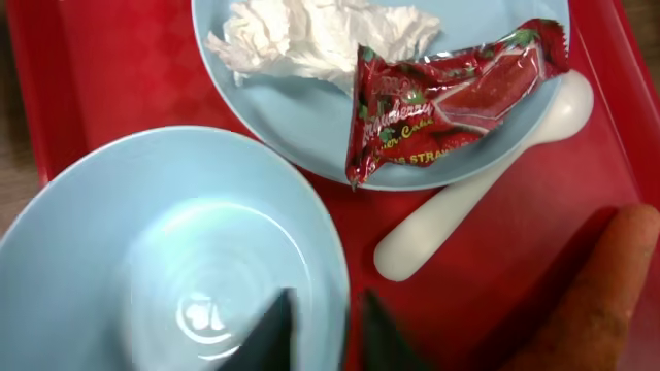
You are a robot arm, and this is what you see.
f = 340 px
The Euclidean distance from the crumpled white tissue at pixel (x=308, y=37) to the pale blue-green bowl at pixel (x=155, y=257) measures 0.121 meters.
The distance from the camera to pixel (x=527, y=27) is 0.153 meters.
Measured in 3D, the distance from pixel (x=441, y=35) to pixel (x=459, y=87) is 0.045 meters.
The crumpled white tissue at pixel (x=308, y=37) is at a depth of 0.156 meters.
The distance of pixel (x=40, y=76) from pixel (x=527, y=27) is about 0.225 meters.
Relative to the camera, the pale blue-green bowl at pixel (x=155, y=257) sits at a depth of 0.144 meters.
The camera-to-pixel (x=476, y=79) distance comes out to 0.158 meters.
